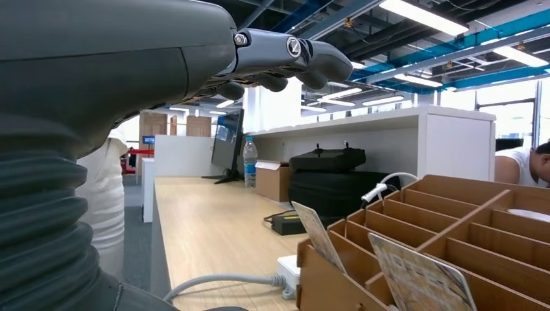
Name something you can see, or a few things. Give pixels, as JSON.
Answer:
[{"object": "power strip", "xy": [288, 272]}]

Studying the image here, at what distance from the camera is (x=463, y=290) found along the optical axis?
0.336 ft
